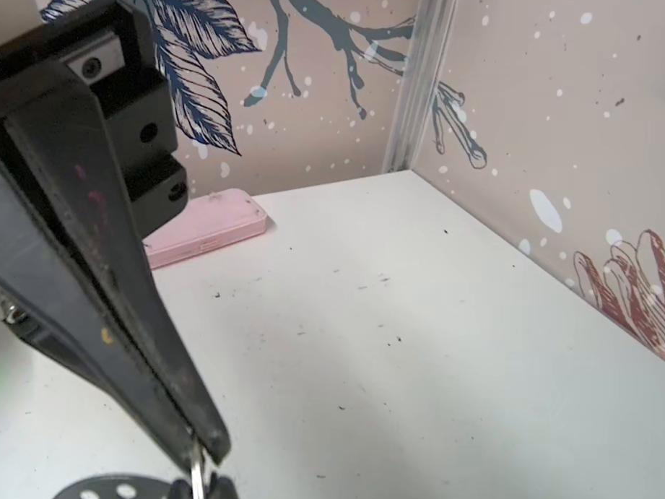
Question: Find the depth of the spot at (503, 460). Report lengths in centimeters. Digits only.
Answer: 50.2

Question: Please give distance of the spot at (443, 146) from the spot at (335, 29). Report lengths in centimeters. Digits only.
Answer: 26.8

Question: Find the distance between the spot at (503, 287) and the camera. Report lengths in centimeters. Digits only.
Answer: 70.5

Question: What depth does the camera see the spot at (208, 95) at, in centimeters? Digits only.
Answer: 73.0

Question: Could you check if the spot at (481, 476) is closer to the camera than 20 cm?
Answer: no

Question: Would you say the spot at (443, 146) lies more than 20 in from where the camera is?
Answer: yes

